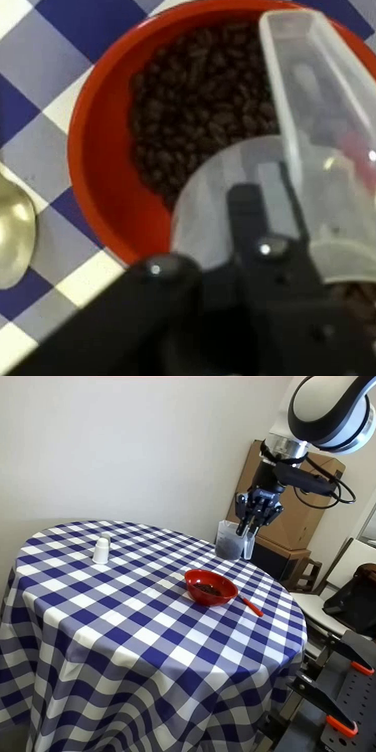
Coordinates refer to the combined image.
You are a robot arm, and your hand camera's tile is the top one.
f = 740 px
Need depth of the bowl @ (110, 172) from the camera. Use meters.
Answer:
approx. 0.401 m
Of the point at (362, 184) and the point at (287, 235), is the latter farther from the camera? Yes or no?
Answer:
no
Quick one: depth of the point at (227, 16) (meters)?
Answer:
approx. 0.353 m
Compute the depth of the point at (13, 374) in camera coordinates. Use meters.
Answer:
approx. 0.100 m
